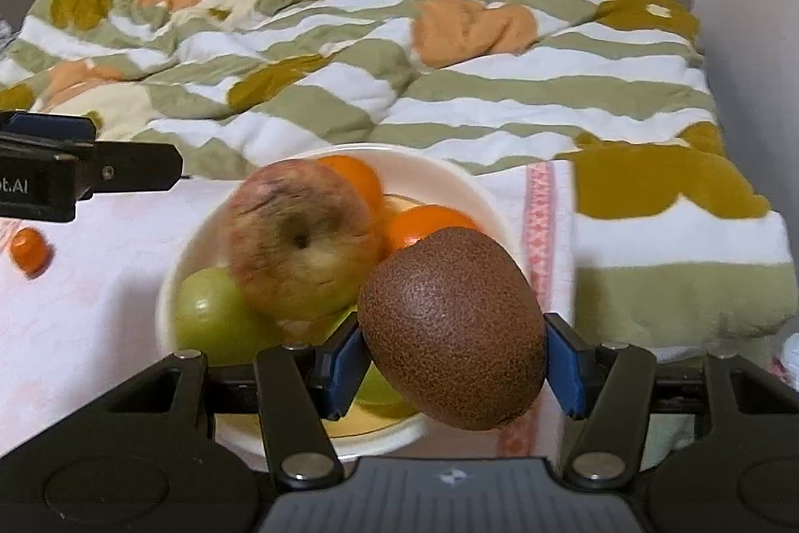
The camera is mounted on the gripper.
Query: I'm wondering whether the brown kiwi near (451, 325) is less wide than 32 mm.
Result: Nope.
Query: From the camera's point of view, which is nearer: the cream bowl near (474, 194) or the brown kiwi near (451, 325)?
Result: The brown kiwi.
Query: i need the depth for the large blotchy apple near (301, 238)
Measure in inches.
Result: ~7.9 in.
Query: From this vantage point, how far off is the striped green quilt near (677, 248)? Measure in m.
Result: ~0.399 m.
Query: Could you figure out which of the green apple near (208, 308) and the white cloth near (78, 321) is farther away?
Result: The white cloth.
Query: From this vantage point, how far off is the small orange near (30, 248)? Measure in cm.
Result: ~28.7 cm.
